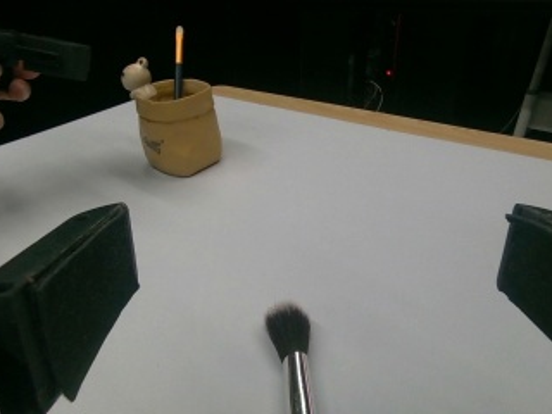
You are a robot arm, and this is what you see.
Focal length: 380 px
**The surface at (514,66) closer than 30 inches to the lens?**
No

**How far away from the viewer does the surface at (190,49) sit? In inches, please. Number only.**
56.2

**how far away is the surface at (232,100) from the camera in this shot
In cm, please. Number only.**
56.6

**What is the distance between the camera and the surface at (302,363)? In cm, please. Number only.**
17.6

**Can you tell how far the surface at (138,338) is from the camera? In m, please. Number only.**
0.212

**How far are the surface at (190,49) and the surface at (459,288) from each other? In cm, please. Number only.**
143.5

